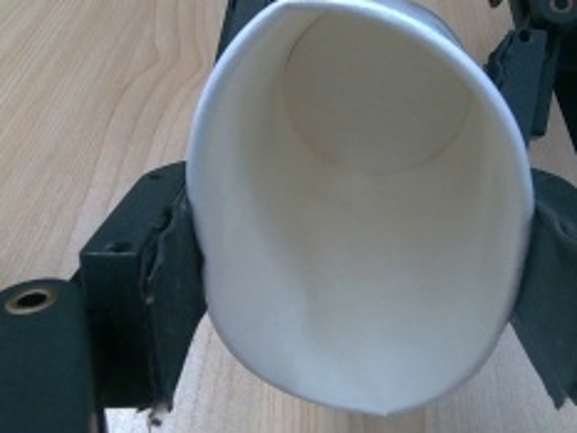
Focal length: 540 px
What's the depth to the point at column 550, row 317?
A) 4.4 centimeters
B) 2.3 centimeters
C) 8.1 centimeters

C

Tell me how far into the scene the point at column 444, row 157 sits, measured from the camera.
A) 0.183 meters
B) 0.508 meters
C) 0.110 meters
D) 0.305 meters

C

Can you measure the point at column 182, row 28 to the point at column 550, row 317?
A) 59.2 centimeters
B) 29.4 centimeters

B

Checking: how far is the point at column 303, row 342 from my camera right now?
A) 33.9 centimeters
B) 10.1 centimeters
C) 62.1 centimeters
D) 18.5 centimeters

B

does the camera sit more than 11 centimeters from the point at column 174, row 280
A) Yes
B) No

B

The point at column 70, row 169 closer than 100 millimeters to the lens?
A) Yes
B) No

B

